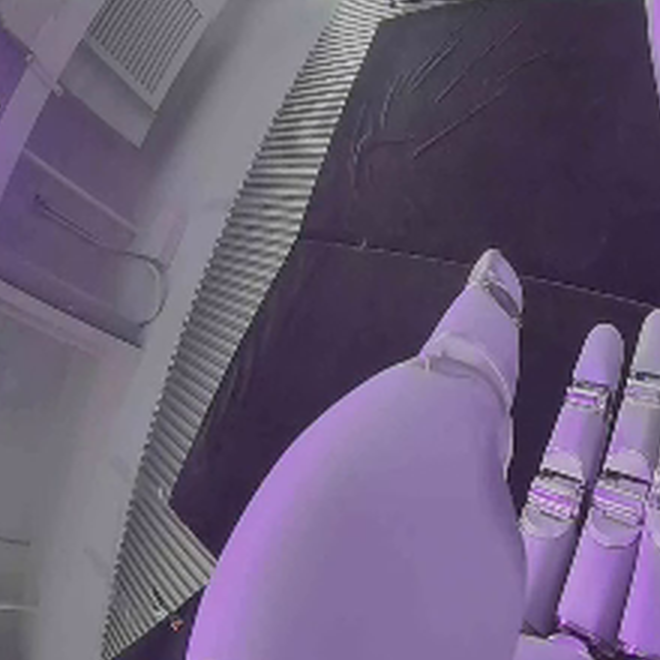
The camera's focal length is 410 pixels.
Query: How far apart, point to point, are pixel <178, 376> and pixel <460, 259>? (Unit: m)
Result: 1.065
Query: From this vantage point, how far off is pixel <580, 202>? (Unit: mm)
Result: 674
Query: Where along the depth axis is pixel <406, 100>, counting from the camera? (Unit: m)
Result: 1.087
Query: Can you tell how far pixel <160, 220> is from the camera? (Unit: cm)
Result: 184.9
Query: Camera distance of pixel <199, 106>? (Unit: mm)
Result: 1934
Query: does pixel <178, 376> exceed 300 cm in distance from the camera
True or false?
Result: False.
